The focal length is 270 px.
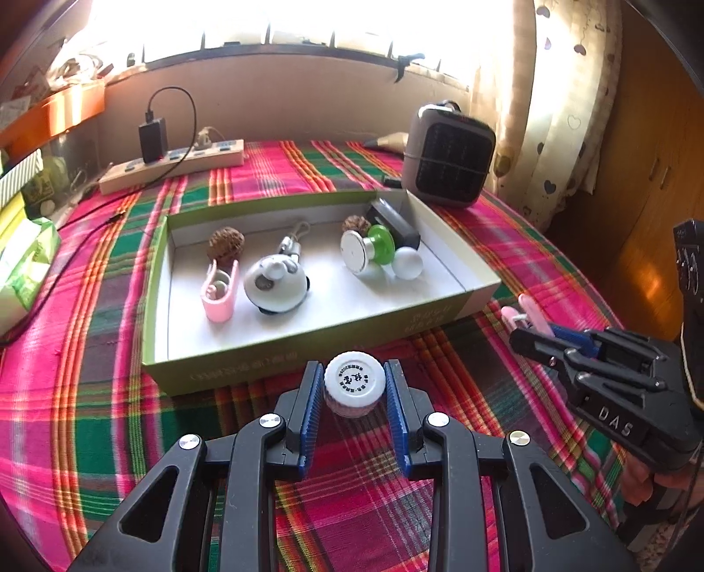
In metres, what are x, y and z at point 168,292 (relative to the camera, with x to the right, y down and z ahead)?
(-0.136, -0.005, 0.168)

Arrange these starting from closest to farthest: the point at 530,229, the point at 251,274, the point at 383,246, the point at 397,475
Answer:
the point at 397,475 < the point at 251,274 < the point at 383,246 < the point at 530,229

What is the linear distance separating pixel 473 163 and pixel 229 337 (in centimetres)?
33.5

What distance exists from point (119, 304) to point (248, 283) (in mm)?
118

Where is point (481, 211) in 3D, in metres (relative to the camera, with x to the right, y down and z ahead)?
(0.202, -0.136, 0.372)

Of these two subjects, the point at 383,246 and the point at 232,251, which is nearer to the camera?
the point at 232,251

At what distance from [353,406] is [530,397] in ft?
0.487

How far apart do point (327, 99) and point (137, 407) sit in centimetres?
62.6

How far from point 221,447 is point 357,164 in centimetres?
44.4

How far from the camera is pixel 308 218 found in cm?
24.9

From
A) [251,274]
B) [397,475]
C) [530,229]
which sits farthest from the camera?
[530,229]

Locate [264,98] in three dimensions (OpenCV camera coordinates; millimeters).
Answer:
(-183, -423, 434)

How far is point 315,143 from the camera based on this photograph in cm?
47.5

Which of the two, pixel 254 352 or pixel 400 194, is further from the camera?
pixel 400 194

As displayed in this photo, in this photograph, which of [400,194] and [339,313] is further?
[400,194]

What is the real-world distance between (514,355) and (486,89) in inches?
22.92

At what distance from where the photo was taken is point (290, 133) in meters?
0.510

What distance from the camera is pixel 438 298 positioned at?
0.525ft

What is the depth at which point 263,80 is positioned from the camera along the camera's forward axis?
1.324 feet

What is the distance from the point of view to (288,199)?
0.740 ft

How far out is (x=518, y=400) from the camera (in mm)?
160

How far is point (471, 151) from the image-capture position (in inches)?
11.10

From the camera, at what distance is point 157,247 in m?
0.153
